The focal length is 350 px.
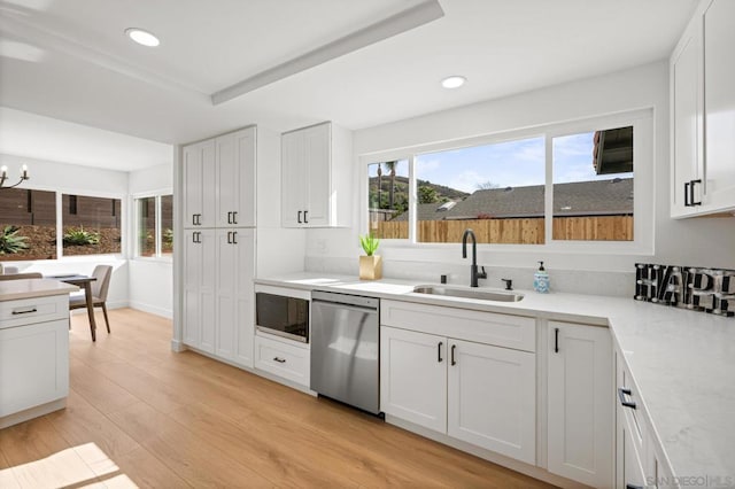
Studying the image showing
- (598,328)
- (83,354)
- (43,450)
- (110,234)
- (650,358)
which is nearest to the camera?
(650,358)

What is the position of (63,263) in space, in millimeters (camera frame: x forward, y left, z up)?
(5434, 4734, -295)

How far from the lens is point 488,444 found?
1964mm

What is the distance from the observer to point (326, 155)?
312 cm

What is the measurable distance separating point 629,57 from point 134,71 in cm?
300

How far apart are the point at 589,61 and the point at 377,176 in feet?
5.90

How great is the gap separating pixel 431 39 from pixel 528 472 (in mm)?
2346

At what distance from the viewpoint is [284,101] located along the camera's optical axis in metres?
2.62

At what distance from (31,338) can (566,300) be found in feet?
11.6

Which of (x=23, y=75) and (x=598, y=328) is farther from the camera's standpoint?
(x=23, y=75)

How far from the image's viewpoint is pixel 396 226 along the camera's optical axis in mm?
3186

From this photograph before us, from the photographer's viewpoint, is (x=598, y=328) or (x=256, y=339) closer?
(x=598, y=328)

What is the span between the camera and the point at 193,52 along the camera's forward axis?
6.79 feet

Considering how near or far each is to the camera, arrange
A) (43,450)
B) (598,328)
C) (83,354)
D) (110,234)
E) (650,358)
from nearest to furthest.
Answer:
(650,358) → (598,328) → (43,450) → (83,354) → (110,234)

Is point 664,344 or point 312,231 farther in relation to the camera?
point 312,231

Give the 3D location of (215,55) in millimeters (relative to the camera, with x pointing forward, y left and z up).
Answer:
(2105, 919, 1141)

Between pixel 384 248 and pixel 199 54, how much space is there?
6.51ft

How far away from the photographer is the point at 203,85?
253cm

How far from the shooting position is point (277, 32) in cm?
188

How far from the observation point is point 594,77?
222 centimetres

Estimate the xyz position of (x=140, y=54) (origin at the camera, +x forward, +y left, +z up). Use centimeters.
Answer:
(210, 137, 114)

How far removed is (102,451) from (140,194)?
500 cm

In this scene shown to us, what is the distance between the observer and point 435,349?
7.04 ft
